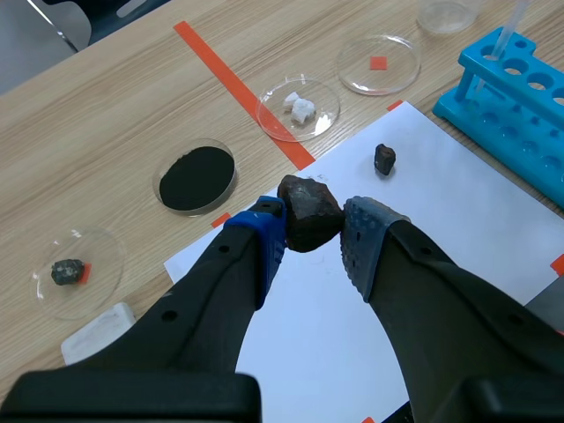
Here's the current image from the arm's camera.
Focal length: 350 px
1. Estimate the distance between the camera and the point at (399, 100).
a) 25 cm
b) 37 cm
b)
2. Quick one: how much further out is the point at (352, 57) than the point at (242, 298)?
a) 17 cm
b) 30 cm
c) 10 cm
b)
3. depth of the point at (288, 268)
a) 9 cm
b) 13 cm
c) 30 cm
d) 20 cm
c)
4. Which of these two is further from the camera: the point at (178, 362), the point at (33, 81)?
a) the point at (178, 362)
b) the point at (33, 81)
b)
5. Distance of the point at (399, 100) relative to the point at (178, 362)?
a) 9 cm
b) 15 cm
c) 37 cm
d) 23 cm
c)
